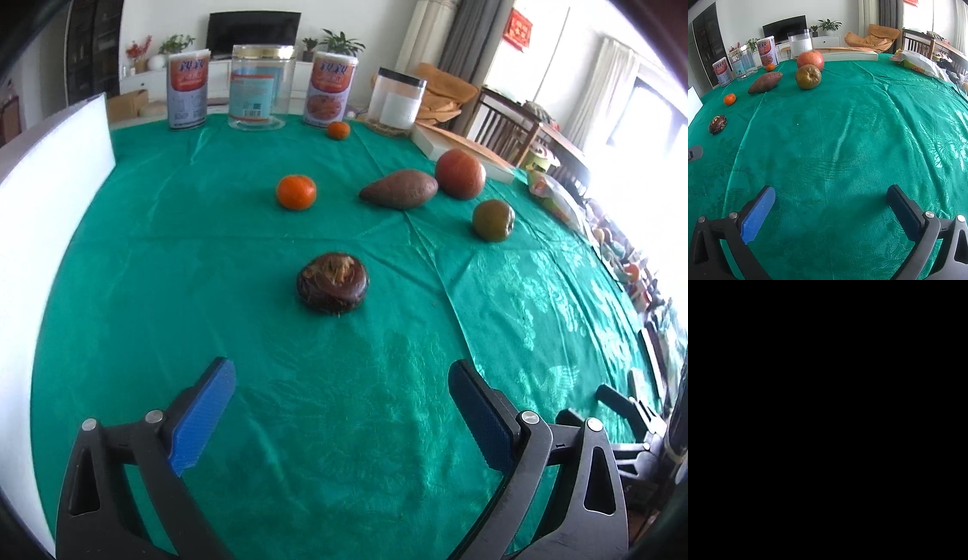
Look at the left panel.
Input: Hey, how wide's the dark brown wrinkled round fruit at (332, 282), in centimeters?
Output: 4.3
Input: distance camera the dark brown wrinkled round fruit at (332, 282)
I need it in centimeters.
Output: 15.1
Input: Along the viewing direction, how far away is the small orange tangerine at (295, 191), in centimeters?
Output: 20.0
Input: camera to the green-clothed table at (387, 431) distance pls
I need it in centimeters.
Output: 12.4
